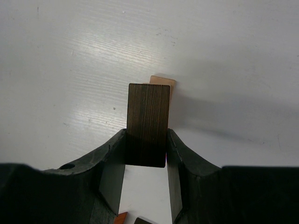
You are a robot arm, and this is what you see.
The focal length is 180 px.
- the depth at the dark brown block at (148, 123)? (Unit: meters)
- 0.132 meters.
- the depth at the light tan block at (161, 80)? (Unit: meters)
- 0.222 meters.
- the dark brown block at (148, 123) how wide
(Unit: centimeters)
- 3.0 centimeters.
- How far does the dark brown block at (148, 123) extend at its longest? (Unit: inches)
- 2.4 inches.
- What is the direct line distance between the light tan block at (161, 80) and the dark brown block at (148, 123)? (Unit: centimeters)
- 10.1 centimeters.
